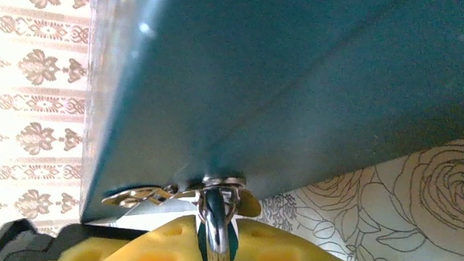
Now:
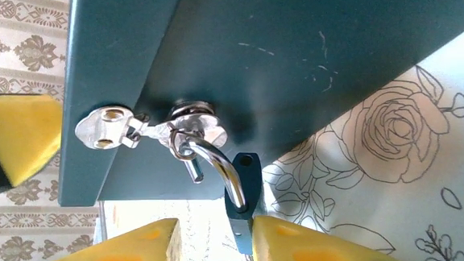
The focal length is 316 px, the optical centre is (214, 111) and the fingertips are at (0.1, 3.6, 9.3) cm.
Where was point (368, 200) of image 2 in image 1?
out of view
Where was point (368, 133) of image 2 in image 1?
[428, 193]
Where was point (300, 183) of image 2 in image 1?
[343, 234]
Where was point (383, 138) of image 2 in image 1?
[448, 202]
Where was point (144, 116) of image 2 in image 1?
[172, 189]
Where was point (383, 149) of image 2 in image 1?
[449, 215]
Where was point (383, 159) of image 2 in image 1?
[450, 227]
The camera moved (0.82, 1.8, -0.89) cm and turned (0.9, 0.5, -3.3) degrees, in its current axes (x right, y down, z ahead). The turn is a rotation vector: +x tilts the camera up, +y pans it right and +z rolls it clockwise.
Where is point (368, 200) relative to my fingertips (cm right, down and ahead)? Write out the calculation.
In image 1: out of view, so can't triangulate
Depth ≈ 8.1 cm
Right of the camera = (x - centre x) * depth / focal length = (368 - 214) * 8.1 / 316 = 3.9 cm
Down from the camera = (y - centre y) * depth / focal length = (200 - 111) * 8.1 / 316 = 2.3 cm
From the fingertips = (right, down, depth) - fingertips = (3.9, 2.3, 8.1) - (0.1, 3.6, 9.3) = (3.8, -1.3, -1.2) cm
Is that point where the fingertips would close? maybe
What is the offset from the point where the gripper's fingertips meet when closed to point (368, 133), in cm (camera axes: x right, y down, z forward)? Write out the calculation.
In image 1: (428, 193)
Lens distortion: small
With the camera's turn undone = (428, 193) rotated by (-0.9, -0.5, 3.3) degrees = (420, 210)
Disparity in y = 210 - 133 = 77 px
Pixels from centre = 210 - 111 = 99 px
Depth = (focal length * move down - pixels from centre * move ahead) / disparity = (316 * 1.8 - 99 * (-0.89)) / 77 = (568.8 - (-88.11)) / 77 = 656.91 / 77 = 8.5 cm
Right of the camera = (x - centre x) * depth / focal length = (368 - 214) * 8.5 / 316 = 4.1 cm
Down from the camera = (y - centre y) * depth / focal length = (133 - 111) * 8.5 / 316 = 0.6 cm
From the fingertips = (right, down, depth) - fingertips = (4.1, 0.6, 8.5) - (0.1, 3.6, 9.3) = (4.0, -3.0, -0.8) cm
Is that point where the fingertips would close? no
